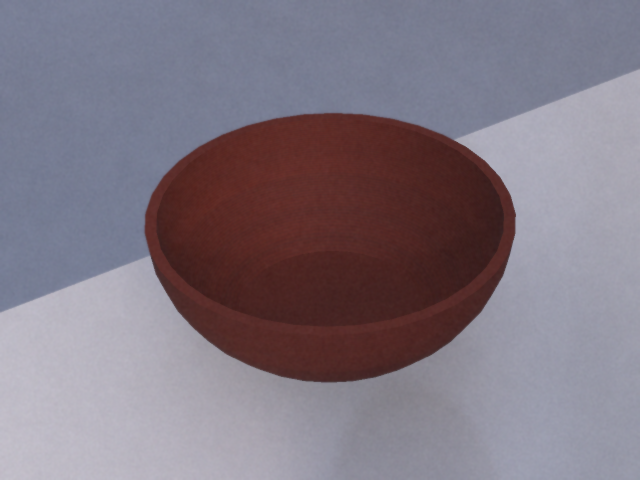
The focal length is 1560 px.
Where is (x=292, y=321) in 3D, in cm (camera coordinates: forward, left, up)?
(41.4, 0.7, -2.2)

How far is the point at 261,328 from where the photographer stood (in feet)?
1.195

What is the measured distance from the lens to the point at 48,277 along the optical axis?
5.121 feet

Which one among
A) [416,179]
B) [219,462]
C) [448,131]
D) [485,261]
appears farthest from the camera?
[448,131]

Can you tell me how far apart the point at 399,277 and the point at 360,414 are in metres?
0.051

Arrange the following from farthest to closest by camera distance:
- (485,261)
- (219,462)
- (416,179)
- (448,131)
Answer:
(448,131)
(416,179)
(485,261)
(219,462)

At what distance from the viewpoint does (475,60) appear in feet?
6.167

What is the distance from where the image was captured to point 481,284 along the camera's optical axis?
1.231ft

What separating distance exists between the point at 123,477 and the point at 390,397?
70 mm

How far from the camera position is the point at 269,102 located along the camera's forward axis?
181.3cm

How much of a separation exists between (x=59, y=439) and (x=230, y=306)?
60mm

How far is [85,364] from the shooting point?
408 mm

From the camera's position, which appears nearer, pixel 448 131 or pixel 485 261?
pixel 485 261

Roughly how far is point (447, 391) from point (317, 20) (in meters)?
1.597

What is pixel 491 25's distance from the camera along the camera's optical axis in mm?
1946

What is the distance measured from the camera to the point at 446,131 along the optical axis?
1758mm

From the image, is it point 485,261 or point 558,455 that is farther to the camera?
point 485,261

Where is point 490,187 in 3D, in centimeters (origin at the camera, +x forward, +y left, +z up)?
(41.0, -4.5, 1.4)

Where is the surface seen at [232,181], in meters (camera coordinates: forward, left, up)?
(0.432, 0.024, 0.016)

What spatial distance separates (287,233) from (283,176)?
0.63 inches

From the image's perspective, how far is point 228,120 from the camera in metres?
1.784

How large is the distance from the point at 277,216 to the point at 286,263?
0.55 inches
